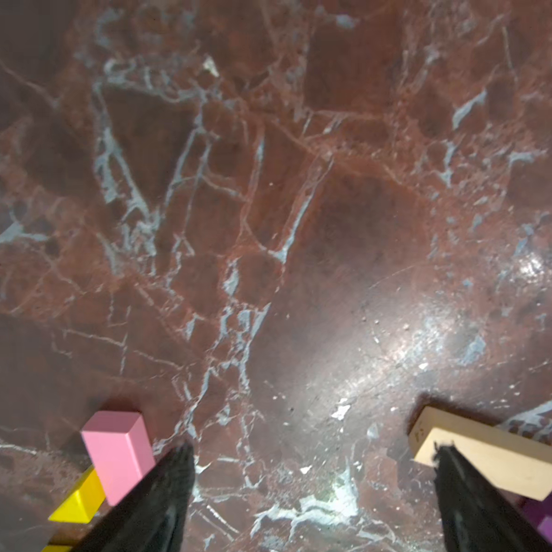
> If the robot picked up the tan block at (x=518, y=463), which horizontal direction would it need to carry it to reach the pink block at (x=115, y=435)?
left
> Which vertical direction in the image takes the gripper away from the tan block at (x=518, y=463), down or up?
up
